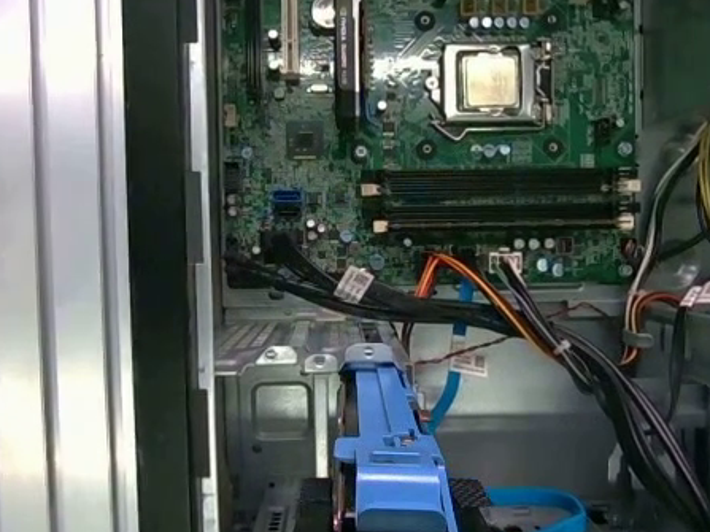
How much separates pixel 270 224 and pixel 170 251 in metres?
0.16

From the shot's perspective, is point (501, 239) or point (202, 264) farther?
point (501, 239)

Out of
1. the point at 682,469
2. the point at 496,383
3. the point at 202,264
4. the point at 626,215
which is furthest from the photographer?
the point at 496,383

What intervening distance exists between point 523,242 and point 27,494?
344 mm

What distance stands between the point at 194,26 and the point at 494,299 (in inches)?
7.74

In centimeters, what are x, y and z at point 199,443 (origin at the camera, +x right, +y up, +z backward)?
(-5.5, -6.3, -22.2)

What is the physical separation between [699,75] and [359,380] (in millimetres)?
251

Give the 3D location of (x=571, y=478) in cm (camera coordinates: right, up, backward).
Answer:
(13.8, -13.6, -40.3)

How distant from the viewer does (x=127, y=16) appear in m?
0.21

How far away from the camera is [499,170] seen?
369mm

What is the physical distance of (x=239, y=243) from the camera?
1.203 feet

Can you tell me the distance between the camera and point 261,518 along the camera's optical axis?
0.37 metres

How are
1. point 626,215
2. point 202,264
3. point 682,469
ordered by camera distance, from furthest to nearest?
point 626,215 > point 682,469 > point 202,264

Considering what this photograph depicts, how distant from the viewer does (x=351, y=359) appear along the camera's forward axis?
0.23 m

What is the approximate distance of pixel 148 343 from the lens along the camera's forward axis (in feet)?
0.70

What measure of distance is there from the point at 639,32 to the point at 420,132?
15.0cm

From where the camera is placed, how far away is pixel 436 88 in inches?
14.64

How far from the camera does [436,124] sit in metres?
0.37

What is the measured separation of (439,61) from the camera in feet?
1.22

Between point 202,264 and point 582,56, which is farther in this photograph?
point 582,56

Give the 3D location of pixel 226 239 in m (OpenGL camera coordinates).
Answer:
(-0.075, 0.016, -0.366)

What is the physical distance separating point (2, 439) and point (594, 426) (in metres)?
0.38
